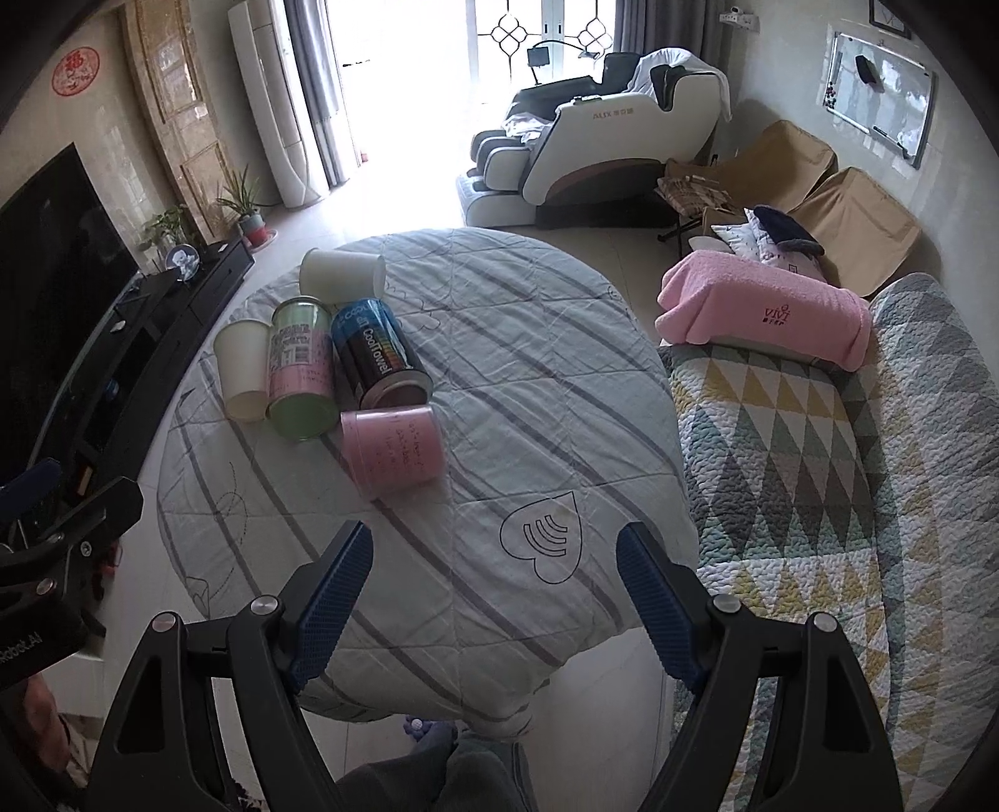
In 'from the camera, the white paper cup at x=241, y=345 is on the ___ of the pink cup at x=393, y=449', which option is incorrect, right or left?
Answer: right
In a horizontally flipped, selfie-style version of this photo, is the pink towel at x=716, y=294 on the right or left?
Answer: left
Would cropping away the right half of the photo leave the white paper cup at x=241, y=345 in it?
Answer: yes
